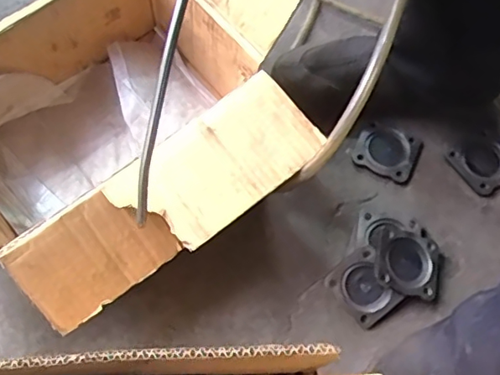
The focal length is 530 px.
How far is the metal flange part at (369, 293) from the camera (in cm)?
57.7
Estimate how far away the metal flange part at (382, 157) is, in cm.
64.5
